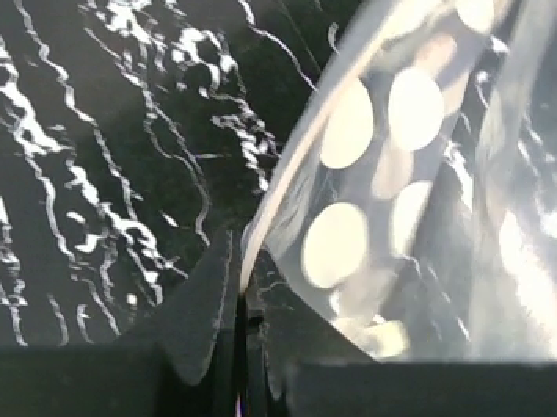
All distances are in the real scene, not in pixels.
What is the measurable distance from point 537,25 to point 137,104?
0.250 m

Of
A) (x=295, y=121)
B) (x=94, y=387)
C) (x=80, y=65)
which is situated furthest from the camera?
(x=80, y=65)

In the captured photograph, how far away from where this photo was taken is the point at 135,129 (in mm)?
402

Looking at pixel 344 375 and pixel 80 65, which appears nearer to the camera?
pixel 344 375

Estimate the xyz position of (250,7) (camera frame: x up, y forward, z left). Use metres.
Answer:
(0.129, 0.382, 0.018)

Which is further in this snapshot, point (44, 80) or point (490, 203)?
point (44, 80)

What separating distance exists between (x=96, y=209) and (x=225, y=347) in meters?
0.347

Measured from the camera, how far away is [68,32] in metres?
0.411

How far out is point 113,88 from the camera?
0.405 meters

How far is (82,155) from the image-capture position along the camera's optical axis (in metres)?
0.411

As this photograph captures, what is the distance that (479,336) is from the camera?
359 millimetres

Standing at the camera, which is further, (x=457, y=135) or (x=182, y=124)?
(x=182, y=124)

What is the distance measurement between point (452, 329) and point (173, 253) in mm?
178

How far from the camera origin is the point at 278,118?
381 mm

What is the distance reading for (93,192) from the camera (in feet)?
1.347

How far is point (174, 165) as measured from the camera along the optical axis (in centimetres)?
39.7

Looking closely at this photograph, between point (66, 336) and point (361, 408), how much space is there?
42.1 cm

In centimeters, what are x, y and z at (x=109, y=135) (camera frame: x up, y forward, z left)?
(4.9, 40.7, 11.5)

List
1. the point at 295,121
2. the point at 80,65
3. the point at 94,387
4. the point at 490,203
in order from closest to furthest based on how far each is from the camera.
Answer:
the point at 94,387, the point at 490,203, the point at 295,121, the point at 80,65

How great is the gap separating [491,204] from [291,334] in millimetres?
294

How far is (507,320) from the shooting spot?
1.164 ft

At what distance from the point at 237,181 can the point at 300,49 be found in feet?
0.300

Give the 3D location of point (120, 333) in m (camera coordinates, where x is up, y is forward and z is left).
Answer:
(-0.083, 0.410, 0.106)
